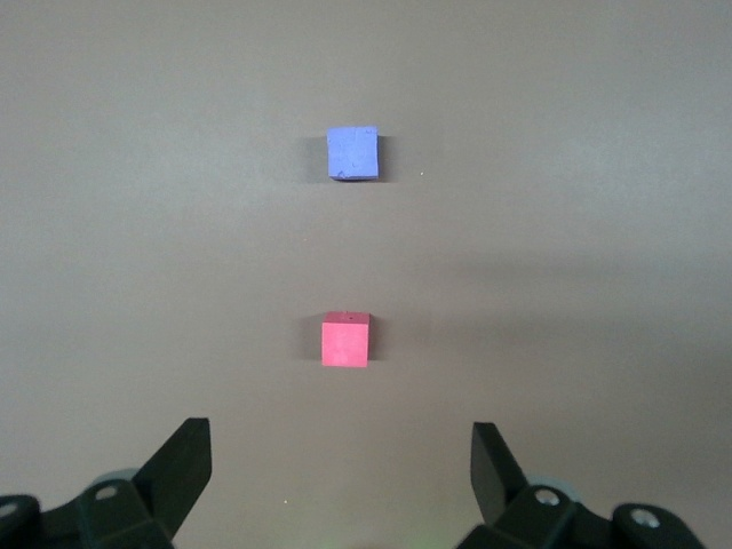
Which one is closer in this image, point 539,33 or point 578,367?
point 539,33

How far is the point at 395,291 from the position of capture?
626 mm

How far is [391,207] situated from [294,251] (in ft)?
0.48

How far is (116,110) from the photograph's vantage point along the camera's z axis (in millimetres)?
592

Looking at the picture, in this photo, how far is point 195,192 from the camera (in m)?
0.61

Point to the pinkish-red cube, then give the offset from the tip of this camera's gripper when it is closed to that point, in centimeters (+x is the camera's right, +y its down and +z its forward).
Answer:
(344, 340), offset (-2.2, 1.7, 41.4)

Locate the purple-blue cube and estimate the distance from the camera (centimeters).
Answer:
(352, 152), 54.0 centimeters

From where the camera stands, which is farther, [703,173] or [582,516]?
[703,173]

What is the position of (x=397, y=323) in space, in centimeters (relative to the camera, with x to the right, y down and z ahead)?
(4.0, 6.2, 63.4)

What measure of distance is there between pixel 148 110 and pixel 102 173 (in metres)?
0.11

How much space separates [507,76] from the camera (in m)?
0.58

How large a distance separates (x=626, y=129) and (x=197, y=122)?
574mm

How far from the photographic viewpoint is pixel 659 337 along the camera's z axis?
24.84 inches

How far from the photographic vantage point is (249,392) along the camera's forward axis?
2.147 ft

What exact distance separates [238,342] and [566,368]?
1.568 feet

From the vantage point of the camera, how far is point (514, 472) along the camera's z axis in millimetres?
118

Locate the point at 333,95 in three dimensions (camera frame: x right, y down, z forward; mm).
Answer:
(-48, -244, 585)

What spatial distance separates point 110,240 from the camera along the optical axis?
620mm
